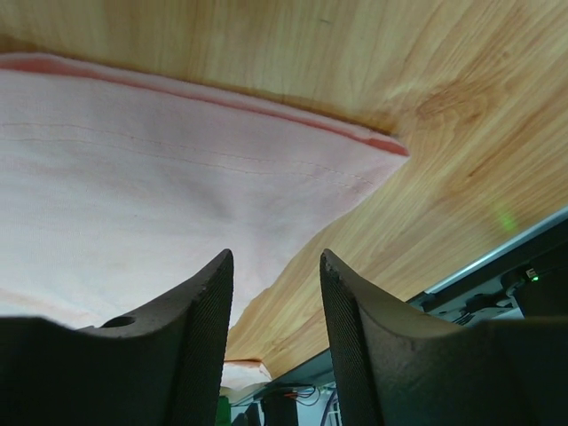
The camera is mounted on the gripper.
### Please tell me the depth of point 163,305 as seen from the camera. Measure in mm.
87mm

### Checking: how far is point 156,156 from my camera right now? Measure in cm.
11.8cm

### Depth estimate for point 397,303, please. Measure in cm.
8.9cm

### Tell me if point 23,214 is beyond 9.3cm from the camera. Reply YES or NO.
YES

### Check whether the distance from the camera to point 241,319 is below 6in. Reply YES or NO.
NO

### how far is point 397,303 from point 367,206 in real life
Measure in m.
0.075m

